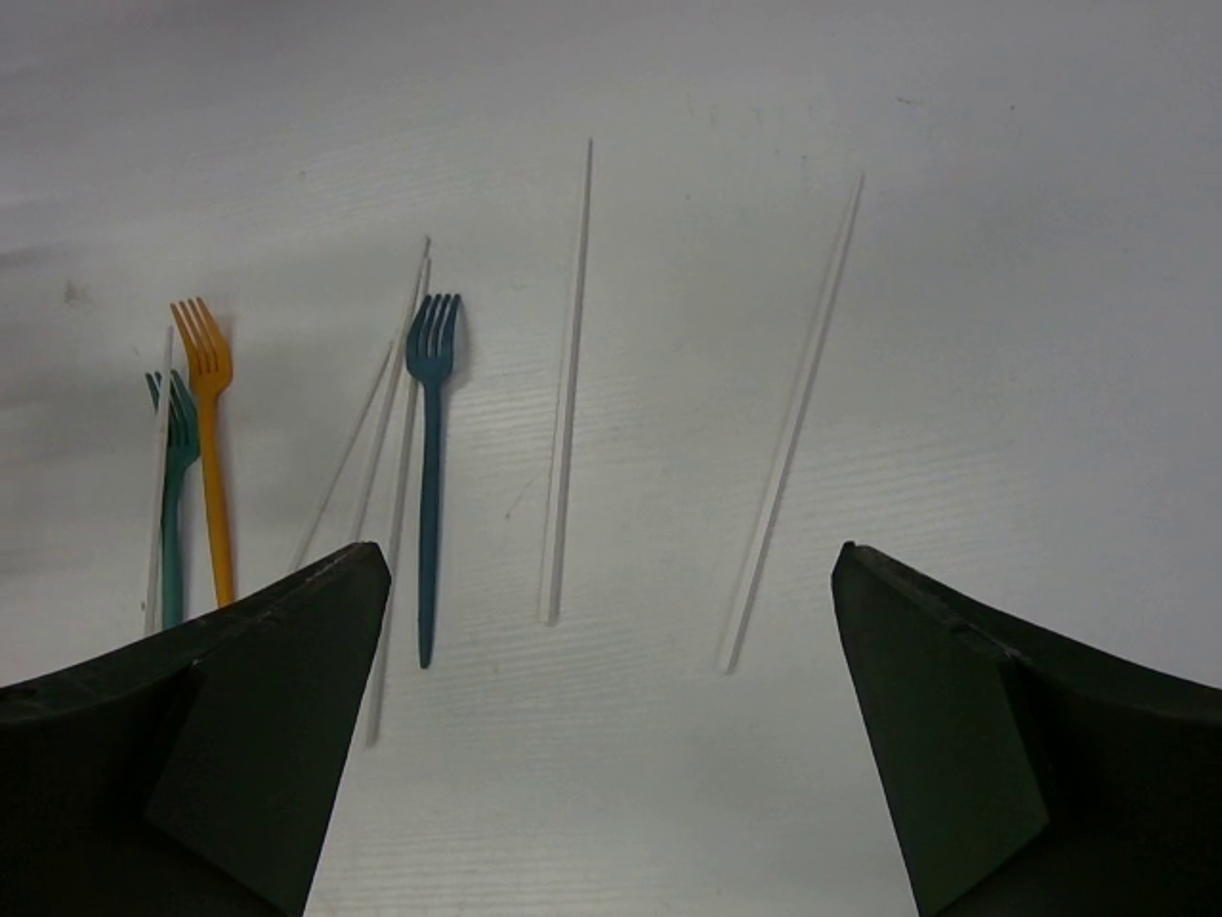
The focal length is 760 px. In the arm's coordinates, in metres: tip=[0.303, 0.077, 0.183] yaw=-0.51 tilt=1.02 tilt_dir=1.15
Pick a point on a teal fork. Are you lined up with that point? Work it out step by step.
Teal fork: at (174, 497)
Spot straight below the gripper: (673, 570)
Error right in the image: about -0.246 m
Error up in the image: about 0.036 m
Image right, in the arm's axes = (cos(yaw), sin(yaw)) = (cos(-0.51), sin(-0.51)) = (0.873, -0.488)
Image up, in the arm's axes = (-sin(yaw), cos(yaw)) = (0.488, 0.873)
Move = error right * image right + error up * image up = -0.246 * (0.873, -0.488) + 0.036 * (0.488, 0.873) = (-0.197, 0.151) m
New position = tip + move = (0.303, 0.077) + (-0.197, 0.151) = (0.106, 0.228) m
Length of the move = sqrt((-0.197)^2 + 0.151^2) = 0.248 m
Lined up (within 0.02 m)? 0.248 >= 0.02, so no
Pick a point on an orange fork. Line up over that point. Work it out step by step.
Orange fork: at (207, 449)
Spot straight below the gripper: (673, 570)
Error right in the image: about -0.229 m
Error up in the image: about 0.059 m
Image right, in the arm's axes = (cos(yaw), sin(yaw)) = (cos(-0.51), sin(-0.51)) = (0.873, -0.488)
Image up, in the arm's axes = (-sin(yaw), cos(yaw)) = (0.488, 0.873)
Move = error right * image right + error up * image up = -0.229 * (0.873, -0.488) + 0.059 * (0.488, 0.873) = (-0.171, 0.163) m
New position = tip + move = (0.303, 0.077) + (-0.171, 0.163) = (0.132, 0.240) m
Length of the move = sqrt((-0.171)^2 + 0.163^2) = 0.236 m
Lined up before the move (within 0.02 m)? 0.236 >= 0.02, so no
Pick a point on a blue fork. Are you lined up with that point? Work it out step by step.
Blue fork: at (430, 478)
Spot straight below the gripper: (673, 570)
Error right in the image: about -0.112 m
Error up in the image: about 0.042 m
Image right, in the arm's axes = (cos(yaw), sin(yaw)) = (cos(-0.51), sin(-0.51)) = (0.873, -0.488)
Image up, in the arm's axes = (-sin(yaw), cos(yaw)) = (0.488, 0.873)
Move = error right * image right + error up * image up = -0.112 * (0.873, -0.488) + 0.042 * (0.488, 0.873) = (-0.077, 0.091) m
New position = tip + move = (0.303, 0.077) + (-0.077, 0.091) = (0.226, 0.168) m
Length of the move = sqrt((-0.077)^2 + 0.091^2) = 0.119 m
Lined up (within 0.02 m)? 0.119 >= 0.02, so no
